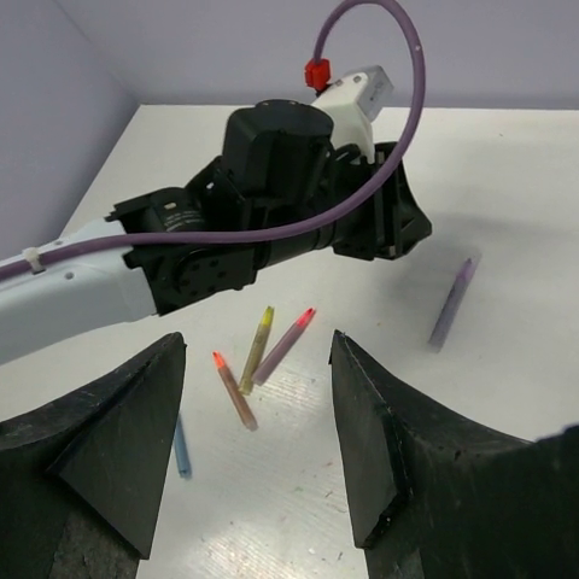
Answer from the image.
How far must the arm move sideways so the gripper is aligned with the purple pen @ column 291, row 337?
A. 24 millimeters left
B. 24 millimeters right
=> B.
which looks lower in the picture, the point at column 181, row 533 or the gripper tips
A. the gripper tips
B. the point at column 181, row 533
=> B.
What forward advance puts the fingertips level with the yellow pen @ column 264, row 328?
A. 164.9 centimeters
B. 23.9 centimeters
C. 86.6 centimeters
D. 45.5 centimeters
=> B.
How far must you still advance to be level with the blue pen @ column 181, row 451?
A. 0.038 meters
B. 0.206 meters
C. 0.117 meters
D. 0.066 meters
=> C.
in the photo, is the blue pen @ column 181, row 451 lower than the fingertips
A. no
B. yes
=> B.
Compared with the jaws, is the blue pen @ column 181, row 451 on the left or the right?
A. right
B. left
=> B.
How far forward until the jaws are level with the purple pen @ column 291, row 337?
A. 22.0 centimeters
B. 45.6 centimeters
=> A.
